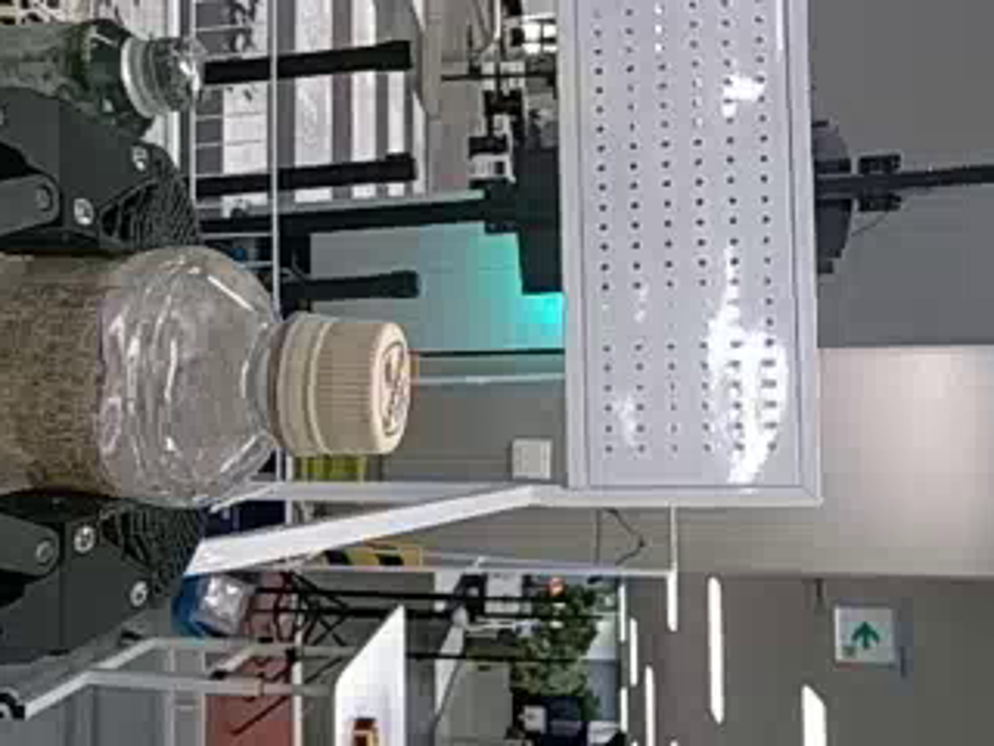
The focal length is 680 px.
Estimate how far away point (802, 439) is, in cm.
51.6
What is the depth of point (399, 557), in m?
2.21
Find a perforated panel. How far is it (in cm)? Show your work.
Position in the image: (681, 250)
Edge pixels: (566, 247), (812, 247)
Span in pixels = 812 - 566 = 246 px
Physical span ~ 19.1 cm
Distance = focal length * physical span / span in pixels = 680 * 19.1 / 246 = 52.8 cm
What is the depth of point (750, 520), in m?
2.04
